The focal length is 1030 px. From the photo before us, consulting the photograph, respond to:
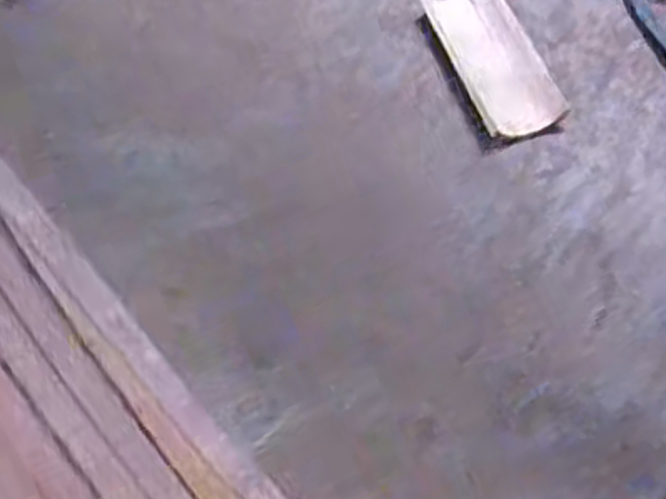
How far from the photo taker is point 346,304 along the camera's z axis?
744 millimetres

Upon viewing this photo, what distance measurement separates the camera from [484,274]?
0.731 meters

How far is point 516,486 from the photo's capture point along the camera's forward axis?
0.652 meters

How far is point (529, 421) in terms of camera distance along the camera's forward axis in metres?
0.675

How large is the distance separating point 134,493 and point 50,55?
0.386m

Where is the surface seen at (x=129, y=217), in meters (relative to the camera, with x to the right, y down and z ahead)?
(-0.147, -0.025, 0.779)

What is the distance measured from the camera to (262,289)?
74.9cm

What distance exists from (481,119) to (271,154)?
6.67 inches

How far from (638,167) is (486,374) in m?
0.210

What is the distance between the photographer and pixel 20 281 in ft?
2.460

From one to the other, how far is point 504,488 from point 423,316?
135 mm

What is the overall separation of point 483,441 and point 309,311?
153 mm

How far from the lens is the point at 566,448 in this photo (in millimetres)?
654

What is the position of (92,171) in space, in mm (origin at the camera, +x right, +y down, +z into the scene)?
(-179, -61, 804)

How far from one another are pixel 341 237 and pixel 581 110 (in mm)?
221

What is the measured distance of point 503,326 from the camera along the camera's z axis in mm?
712

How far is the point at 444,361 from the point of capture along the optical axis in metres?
0.714

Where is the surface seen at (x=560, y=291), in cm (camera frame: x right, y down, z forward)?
(15.8, 2.9, 71.1)
